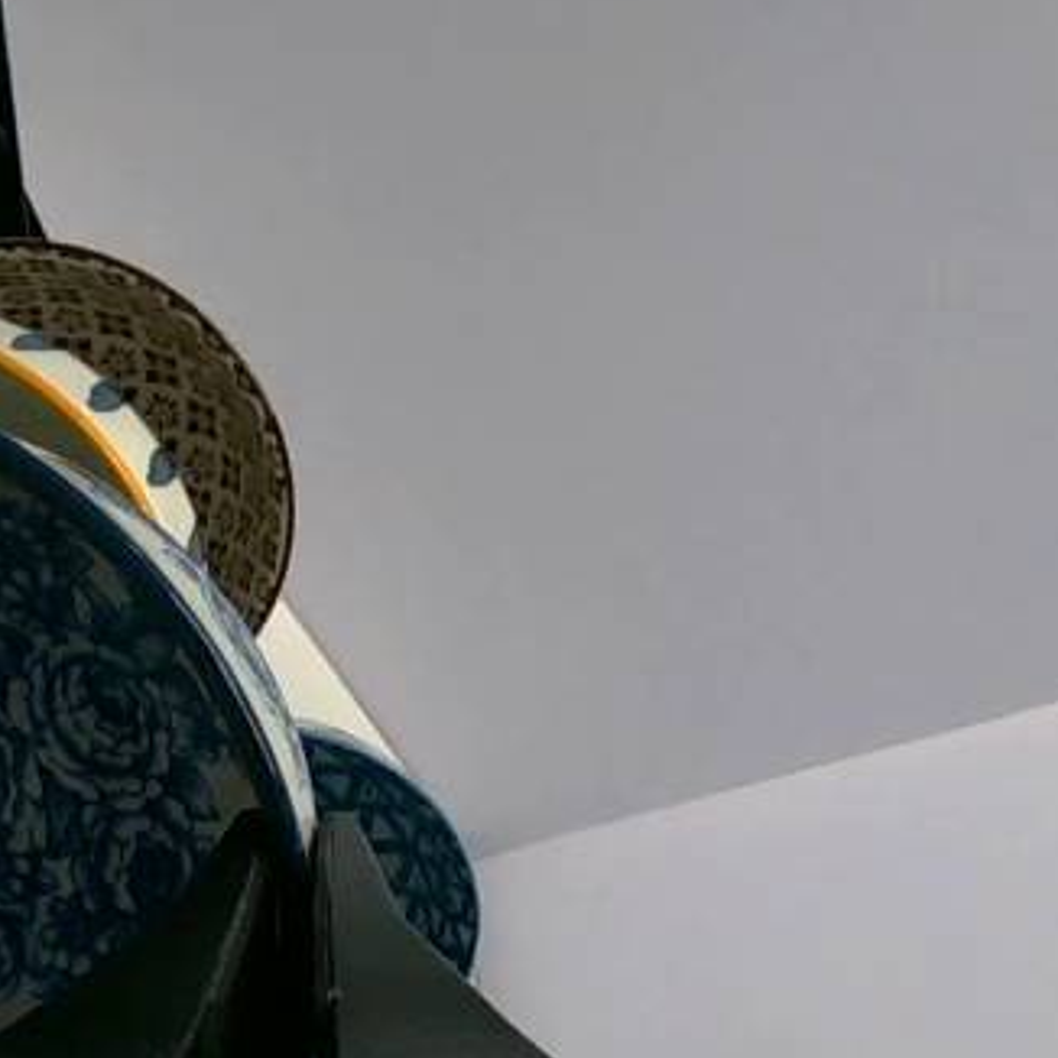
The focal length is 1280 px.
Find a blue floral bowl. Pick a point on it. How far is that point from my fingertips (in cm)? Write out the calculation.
Where the fingertips would meet: pixel (298, 834), depth ~ 14.9 cm
Blue floral bowl: pixel (423, 855), depth ~ 33.3 cm
Forward = object depth - fingertip depth = 33.3 - 14.9 = 18.4 cm
Right of the fingertips ~ 2.5 cm
Down from the fingertips ~ 2.7 cm
Straight-line distance = sqrt(forward**2 + right**2 + down**2) = sqrt(18.4**2 + 2.5**2 + 2.7**2) = 18.8 cm
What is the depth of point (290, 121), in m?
0.539
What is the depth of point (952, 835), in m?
0.916
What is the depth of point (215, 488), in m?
0.295
